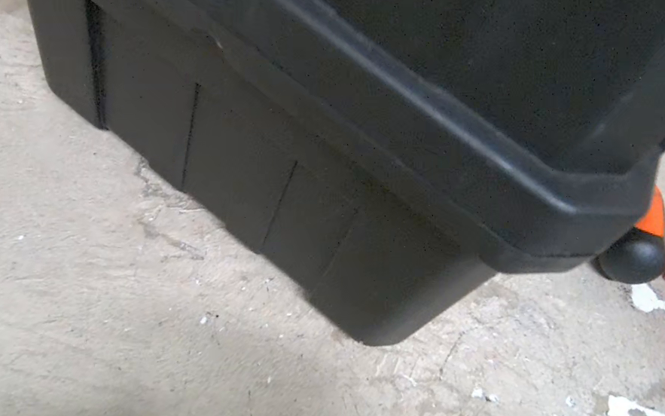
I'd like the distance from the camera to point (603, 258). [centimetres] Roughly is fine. 26 cm
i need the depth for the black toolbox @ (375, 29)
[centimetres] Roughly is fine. 11 cm
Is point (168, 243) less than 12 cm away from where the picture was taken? no
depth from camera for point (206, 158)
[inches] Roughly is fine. 7 in
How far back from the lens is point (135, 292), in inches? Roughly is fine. 7 in
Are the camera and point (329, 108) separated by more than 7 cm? yes
